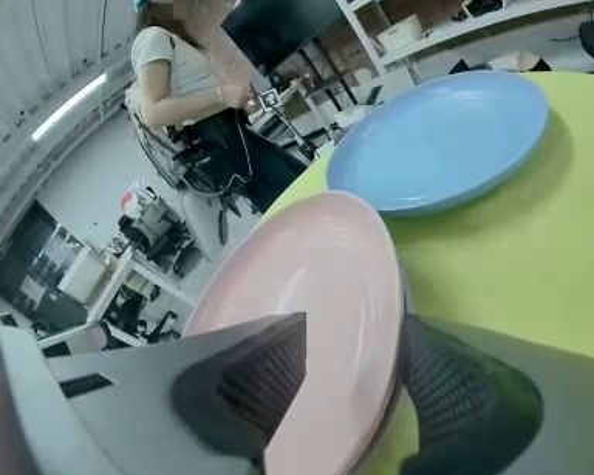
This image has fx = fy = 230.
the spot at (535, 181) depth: 4.5 inches
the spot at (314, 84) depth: 73.4 inches
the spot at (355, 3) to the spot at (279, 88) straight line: 60.4 inches
